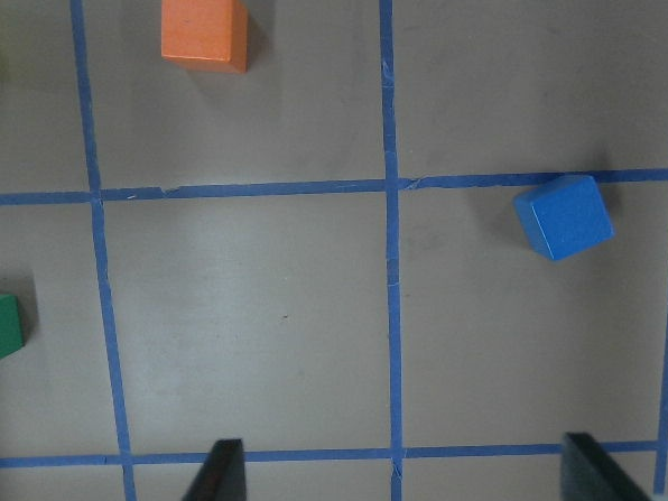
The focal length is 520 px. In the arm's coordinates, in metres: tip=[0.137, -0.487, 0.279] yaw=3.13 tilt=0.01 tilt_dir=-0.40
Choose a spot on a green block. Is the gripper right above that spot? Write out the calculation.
Green block: at (11, 333)
Spot straight below the gripper: (380, 292)
Offset right in the image ≈ -0.311 m
Offset up in the image ≈ -0.026 m
Image right, in the arm's axes = (cos(yaw), sin(yaw)) = (cos(3.13), sin(3.13)) = (-1.000, 0.012)
Image up, in the arm's axes = (-sin(yaw), cos(yaw)) = (-0.012, -1.000)
Move = offset right · image right + offset up · image up = -0.311 · (-1.000, 0.012) + (-0.026) · (-0.012, -1.000) = (0.311, 0.022) m
New position = tip + move = (0.137, -0.487) + (0.311, 0.022) = (0.448, -0.465) m
Distance to move = √(0.311² + 0.022²) = 0.312 m
Lined up (within 0.02 m)? 0.312 ≥ 0.02, so no
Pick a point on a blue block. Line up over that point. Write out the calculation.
Blue block: at (564, 217)
Spot straight below the gripper: (380, 292)
Offset right in the image ≈ 0.133 m
Offset up in the image ≈ 0.063 m
Image right, in the arm's axes = (cos(yaw), sin(yaw)) = (cos(3.13), sin(3.13)) = (-1.000, 0.012)
Image up, in the arm's axes = (-sin(yaw), cos(yaw)) = (-0.012, -1.000)
Move = offset right · image right + offset up · image up = 0.133 · (-1.000, 0.012) + 0.063 · (-0.012, -1.000) = (-0.134, -0.061) m
New position = tip + move = (0.137, -0.487) + (-0.134, -0.061) = (0.003, -0.548) m
Distance to move = √((-0.134)² + (-0.061)²) = 0.147 m
Lined up before moving (within 0.02 m)? 0.147 ≥ 0.02, so no
